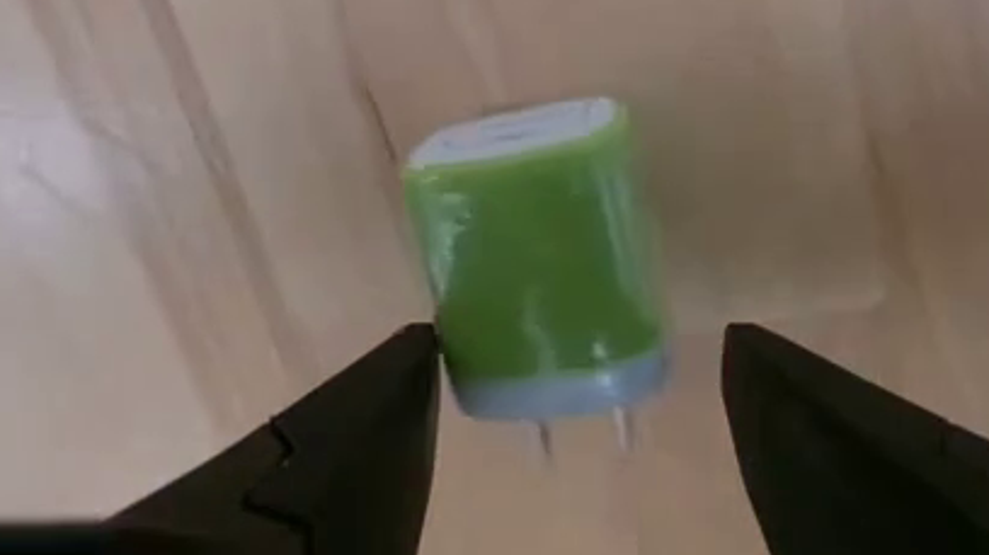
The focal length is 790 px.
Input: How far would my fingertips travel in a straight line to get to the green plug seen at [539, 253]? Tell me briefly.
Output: The green plug seen at [539, 253] is 23 mm away.
